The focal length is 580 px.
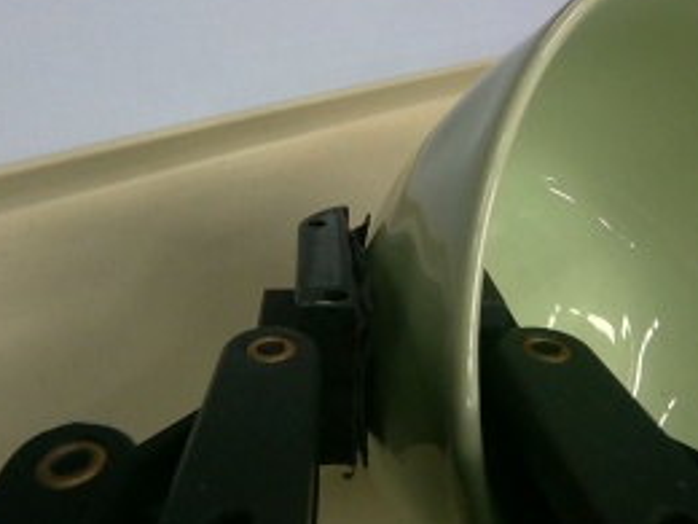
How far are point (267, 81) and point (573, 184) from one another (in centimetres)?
11.3

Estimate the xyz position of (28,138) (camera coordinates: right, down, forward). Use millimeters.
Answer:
(-94, -36, 164)

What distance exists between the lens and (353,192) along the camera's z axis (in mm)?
204

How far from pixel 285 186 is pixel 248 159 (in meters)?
0.01

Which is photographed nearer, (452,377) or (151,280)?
(452,377)

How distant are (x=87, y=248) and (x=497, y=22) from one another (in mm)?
233

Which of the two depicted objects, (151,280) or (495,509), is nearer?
(495,509)

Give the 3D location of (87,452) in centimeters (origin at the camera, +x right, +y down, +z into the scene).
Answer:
(-2.8, 2.0, 6.1)

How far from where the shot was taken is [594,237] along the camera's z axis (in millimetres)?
175

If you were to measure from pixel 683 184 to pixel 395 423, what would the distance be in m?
0.13

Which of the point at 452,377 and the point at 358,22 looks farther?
the point at 358,22

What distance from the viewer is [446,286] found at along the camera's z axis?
7.2 centimetres

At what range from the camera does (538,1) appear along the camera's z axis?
0.32 meters

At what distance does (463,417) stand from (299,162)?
0.14m

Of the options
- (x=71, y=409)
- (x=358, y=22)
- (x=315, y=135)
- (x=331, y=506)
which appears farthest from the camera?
(x=358, y=22)

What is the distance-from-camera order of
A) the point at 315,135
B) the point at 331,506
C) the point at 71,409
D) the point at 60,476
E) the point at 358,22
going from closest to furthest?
the point at 60,476 → the point at 71,409 → the point at 331,506 → the point at 315,135 → the point at 358,22

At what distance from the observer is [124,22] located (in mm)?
195

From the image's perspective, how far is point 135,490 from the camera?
0.199 feet

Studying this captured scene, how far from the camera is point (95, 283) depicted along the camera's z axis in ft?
0.50

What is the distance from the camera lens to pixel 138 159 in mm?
167

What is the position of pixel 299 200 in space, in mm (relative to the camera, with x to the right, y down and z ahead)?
(-17, -21, 193)

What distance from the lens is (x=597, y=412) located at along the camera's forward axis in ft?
0.21

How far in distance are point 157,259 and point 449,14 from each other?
0.19 m
